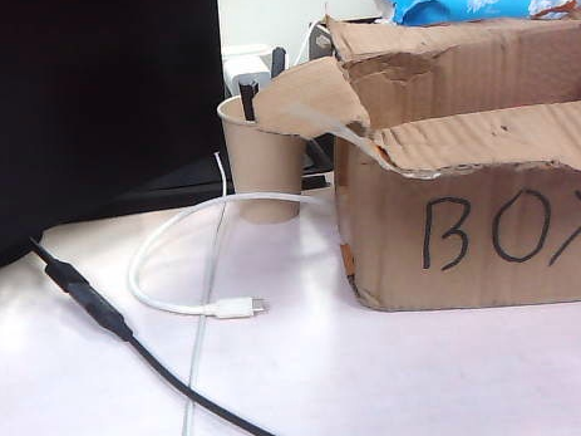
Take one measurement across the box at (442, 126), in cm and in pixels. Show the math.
Physical span ≈ 19.5 cm
Endpoints: (435, 26), (456, 307)
Apparent span = √((456 - 435)² + (307 - 26)²) = 282 px
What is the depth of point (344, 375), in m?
0.32
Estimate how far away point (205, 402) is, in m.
0.30
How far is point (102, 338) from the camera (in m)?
0.36
